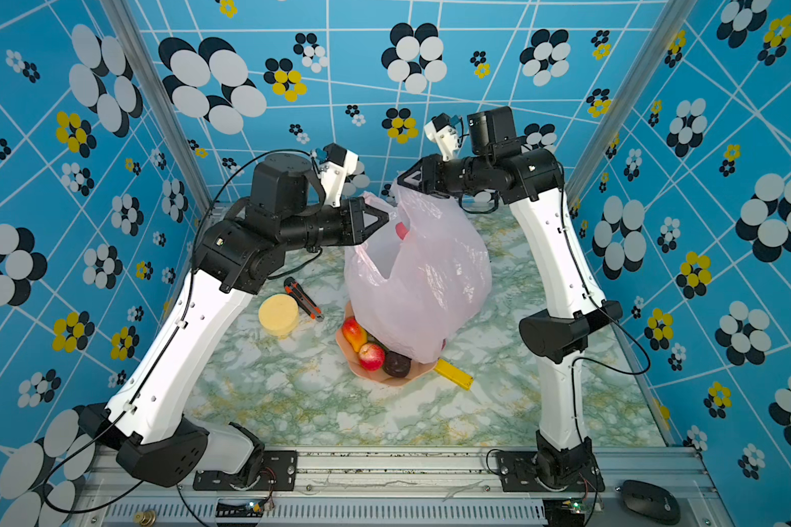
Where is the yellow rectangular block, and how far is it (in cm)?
(458, 376), 86.7 cm
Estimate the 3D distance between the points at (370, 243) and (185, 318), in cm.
27.9
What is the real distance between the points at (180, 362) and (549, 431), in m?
0.615
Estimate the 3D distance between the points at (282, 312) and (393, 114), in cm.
60.8
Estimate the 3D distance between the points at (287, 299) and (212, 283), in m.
0.582
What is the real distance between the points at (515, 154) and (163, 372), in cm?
55.1
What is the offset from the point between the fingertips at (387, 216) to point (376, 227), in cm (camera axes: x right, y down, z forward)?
-1.8, 1.7, -2.1
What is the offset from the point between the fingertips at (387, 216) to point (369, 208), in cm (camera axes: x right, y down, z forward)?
-2.8, -1.1, -3.2
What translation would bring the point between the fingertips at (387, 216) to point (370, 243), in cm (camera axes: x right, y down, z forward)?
-2.7, 4.2, -2.2
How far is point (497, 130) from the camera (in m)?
0.558
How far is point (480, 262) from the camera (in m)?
0.775
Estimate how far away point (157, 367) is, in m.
0.390
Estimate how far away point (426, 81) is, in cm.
95.2
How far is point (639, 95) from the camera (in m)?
0.926
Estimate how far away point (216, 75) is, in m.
0.938
